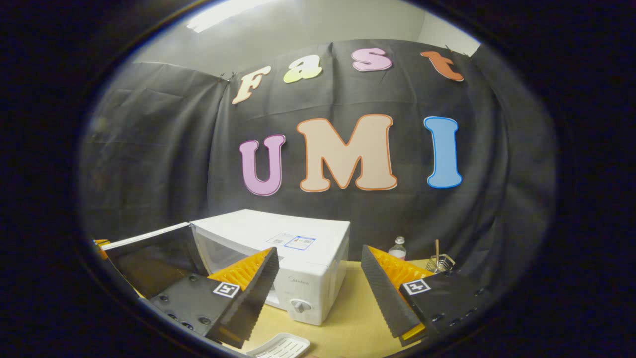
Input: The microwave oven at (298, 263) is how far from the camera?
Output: 22.3 centimetres
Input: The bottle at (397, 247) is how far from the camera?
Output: 40.2 centimetres
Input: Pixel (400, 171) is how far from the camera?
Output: 49.4 centimetres
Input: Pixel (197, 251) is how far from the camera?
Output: 31.7 centimetres
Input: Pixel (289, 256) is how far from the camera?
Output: 24.7 centimetres
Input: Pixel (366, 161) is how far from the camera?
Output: 53.4 centimetres
